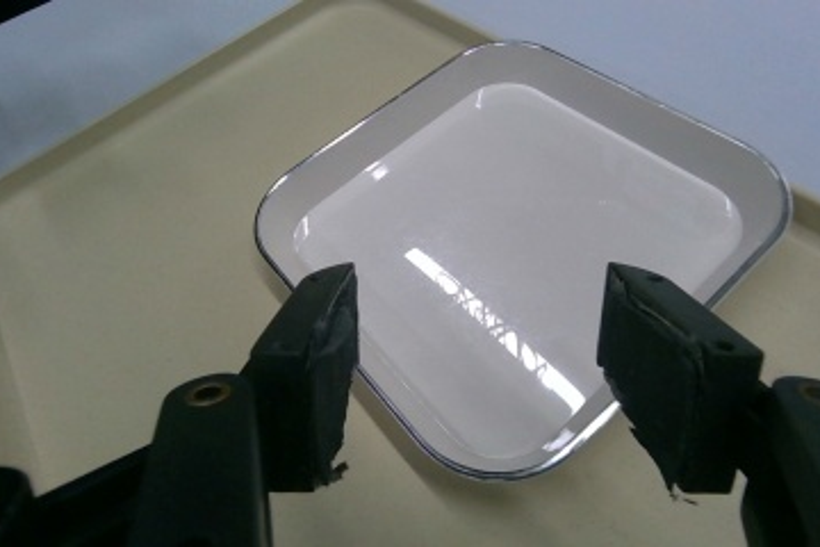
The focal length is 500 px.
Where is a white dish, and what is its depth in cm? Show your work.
Pixel: (522, 176)
Edges: (364, 378), (643, 99)
Size in the image = sqrt((643 - 364)**2 + (378 - 99)**2) = 395 px
Physical size ~ 15.4 cm
Distance = focal length * physical size / size in the image = 500 * 15.4 / 395 = 19.5 cm
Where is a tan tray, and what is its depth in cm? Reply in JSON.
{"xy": [119, 288], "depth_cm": 21.4}
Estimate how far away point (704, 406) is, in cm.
7.0
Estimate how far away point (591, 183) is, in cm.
19.7
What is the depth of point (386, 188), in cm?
21.6
